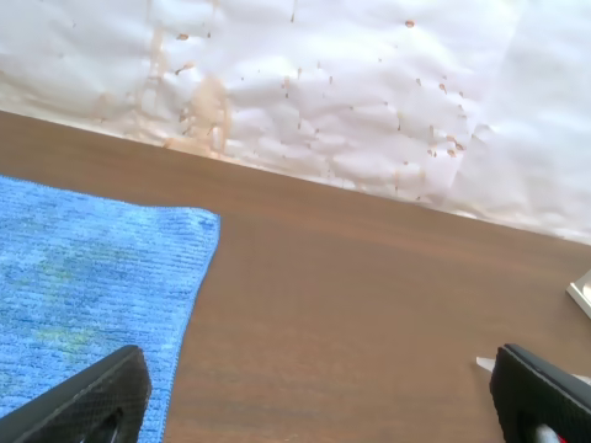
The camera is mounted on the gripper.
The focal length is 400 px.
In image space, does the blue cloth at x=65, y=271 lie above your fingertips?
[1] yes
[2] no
1
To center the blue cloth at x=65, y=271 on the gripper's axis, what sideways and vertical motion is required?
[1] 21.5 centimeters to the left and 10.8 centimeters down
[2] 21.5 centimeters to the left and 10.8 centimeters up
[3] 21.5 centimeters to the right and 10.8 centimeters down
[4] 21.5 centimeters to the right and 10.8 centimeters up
1
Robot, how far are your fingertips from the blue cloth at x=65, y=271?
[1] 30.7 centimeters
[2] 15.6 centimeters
1
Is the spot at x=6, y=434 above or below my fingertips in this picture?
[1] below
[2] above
1
